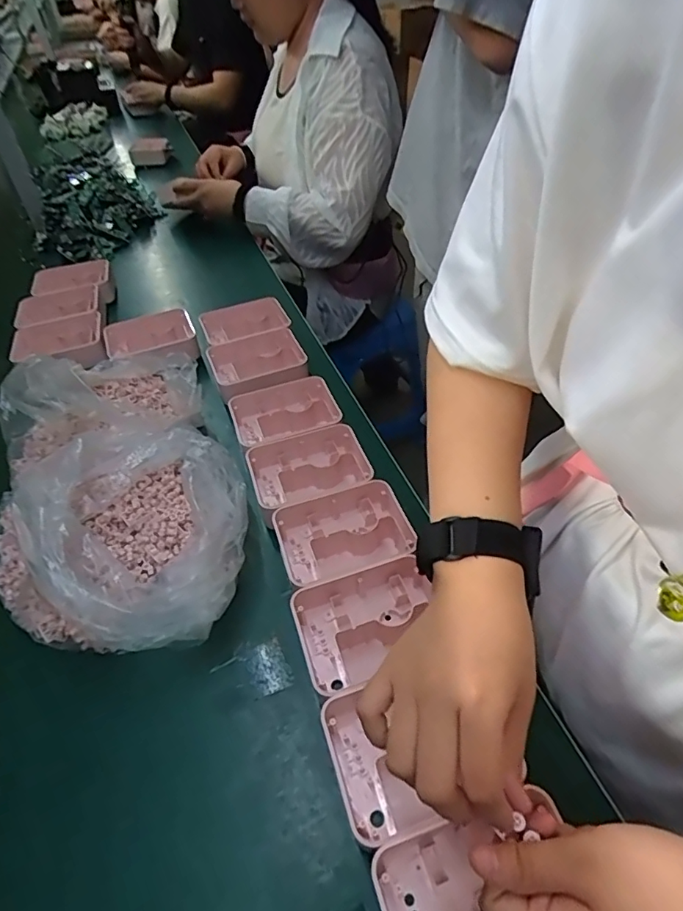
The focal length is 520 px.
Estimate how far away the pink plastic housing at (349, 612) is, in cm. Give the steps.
Edges: (297, 631), (429, 589)
Actual span: about 12.4 cm
Span in the image = sqrt((429 - 297)^2 + (631 - 589)^2) = 139 px
Distance = focal length * actual span / span in the image = 520 * 12.4 / 139 = 46.4 cm
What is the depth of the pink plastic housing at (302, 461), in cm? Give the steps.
Edges: (252, 482), (362, 448)
Actual span: about 13.2 cm
Span in the image = sqrt((362 - 252)^2 + (482 - 448)^2) = 115 px
Distance = focal length * actual span / span in the image = 520 * 13.2 / 115 = 59.7 cm
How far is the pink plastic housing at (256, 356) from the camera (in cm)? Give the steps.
Edges: (213, 374), (304, 350)
Actual span: about 13.5 cm
Span in the image = sqrt((304 - 213)^2 + (374 - 350)^2) = 94 px
Distance = focal length * actual span / span in the image = 520 * 13.5 / 94 = 74.7 cm
